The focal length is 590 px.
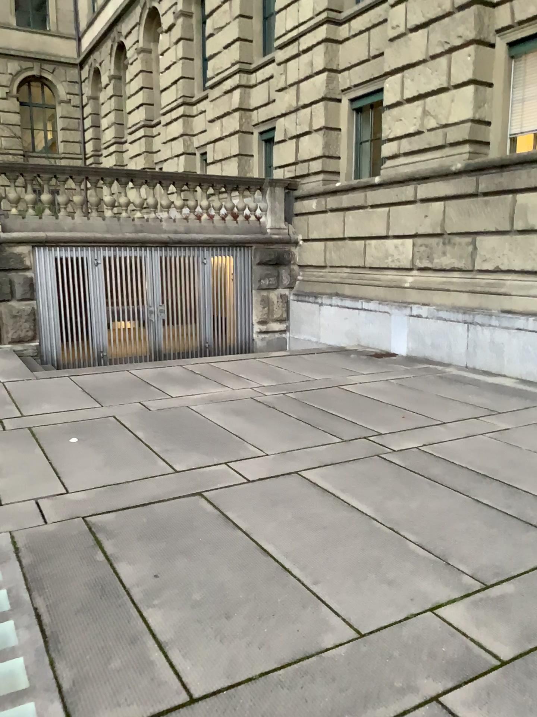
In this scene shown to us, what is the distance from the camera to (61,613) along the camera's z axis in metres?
2.53

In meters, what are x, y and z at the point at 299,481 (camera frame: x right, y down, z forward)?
(0.22, 0.89, 4.04)

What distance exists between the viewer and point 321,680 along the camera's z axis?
2150 mm

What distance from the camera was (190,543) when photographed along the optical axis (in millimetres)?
3164

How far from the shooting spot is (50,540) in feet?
10.3

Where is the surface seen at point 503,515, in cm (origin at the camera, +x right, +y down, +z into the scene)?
(139, 97, 349)

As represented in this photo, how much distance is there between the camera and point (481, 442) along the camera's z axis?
4.77 meters

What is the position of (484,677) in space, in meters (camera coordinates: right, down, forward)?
(0.79, 1.20, 2.17)

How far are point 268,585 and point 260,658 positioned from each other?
506mm

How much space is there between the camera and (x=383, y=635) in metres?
2.41

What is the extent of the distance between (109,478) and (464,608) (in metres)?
2.42

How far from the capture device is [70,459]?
438 cm

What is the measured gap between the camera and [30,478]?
3996mm

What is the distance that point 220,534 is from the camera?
10.7 feet

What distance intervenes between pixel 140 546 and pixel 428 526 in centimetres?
159

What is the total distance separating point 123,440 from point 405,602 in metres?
2.85
